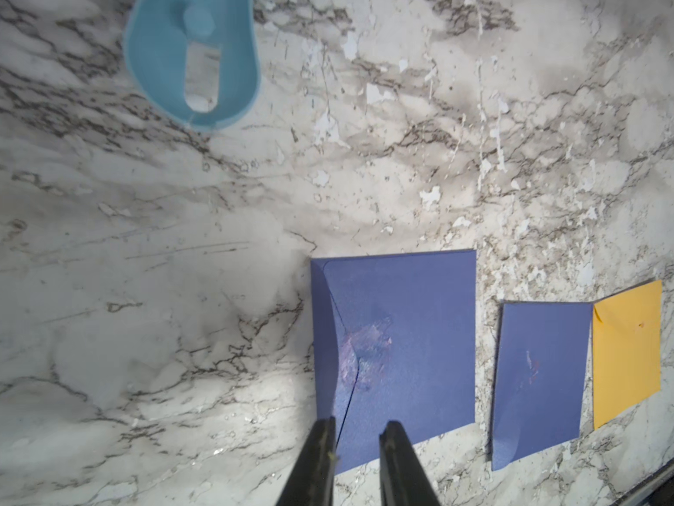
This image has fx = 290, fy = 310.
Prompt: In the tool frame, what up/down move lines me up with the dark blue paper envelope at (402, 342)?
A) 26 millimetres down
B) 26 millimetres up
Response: A)

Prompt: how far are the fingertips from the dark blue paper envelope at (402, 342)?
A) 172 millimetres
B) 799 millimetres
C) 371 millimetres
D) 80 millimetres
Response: D)

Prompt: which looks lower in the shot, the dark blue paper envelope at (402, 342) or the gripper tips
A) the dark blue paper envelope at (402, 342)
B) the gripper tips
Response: B)

